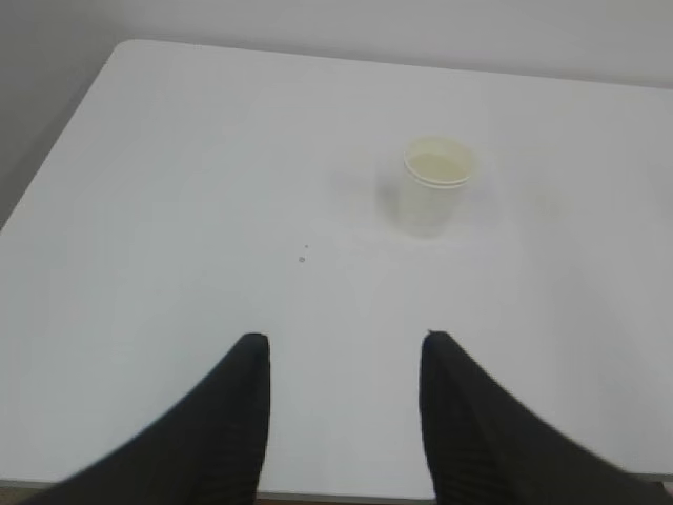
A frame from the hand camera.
(1) How far does the arm still need to advance before the fingertips are even with the liquid? Report lengths in centimetres. A rough figure will do.
Solution: 41
(2) The liquid is to the right of the end effector, true? Yes or no?
Solution: Yes
